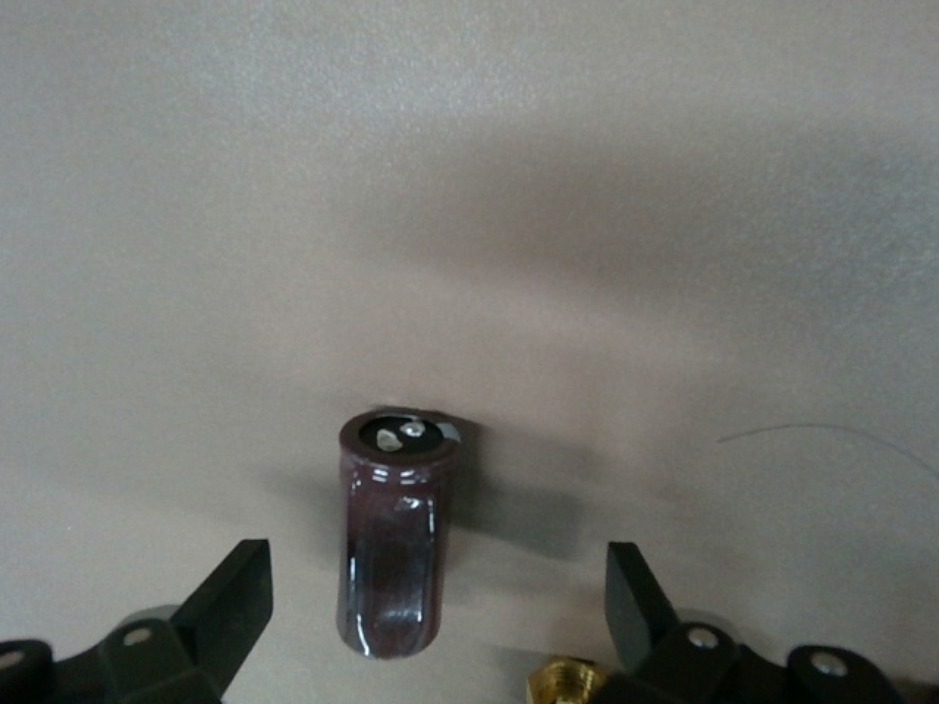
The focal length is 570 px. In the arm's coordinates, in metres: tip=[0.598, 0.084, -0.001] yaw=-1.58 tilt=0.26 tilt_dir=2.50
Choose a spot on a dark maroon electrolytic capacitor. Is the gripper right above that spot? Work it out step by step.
Dark maroon electrolytic capacitor: pixel (393, 544)
Where the gripper would land: (438, 573)
Offset right in the picture ~ -0.005 m
Offset up in the picture ~ 0.024 m
Picture right, in the arm's axes = (cos(yaw), sin(yaw)) = (cos(-1.58), sin(-1.58)) = (-0.009, -1.000)
Picture up, in the arm's axes = (-sin(yaw), cos(yaw)) = (1.000, -0.009)
Move = offset right * picture right + offset up * picture up = -0.005 * (-0.009, -1.000) + 0.024 * (1.000, -0.009) = (0.024, 0.005) m
Goal = tip + move = (0.598, 0.084) + (0.024, 0.005) = (0.622, 0.089) m
Distance to move = sqrt(0.024**2 + 0.005**2) = 0.025 m
Lined up (within 0.02 m)? 0.025 >= 0.02, so no
